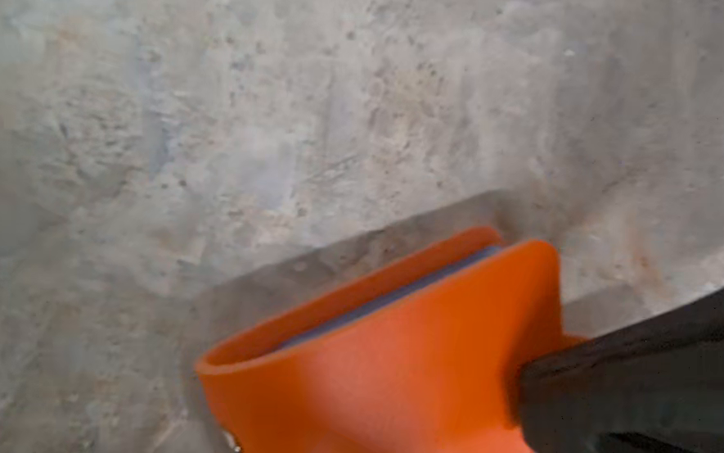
Pixel column 432, row 33 is how far from the camera?
That's 11.3 centimeters.
what is distance of pixel column 520, row 258 to the camera
Looks like 11.1 centimeters.
Which one's nearer, pixel column 498, row 6 or pixel column 101, row 291?
Pixel column 101, row 291 is closest.
Depth to pixel column 411, row 225, please.
Maybe 11.6 centimeters.
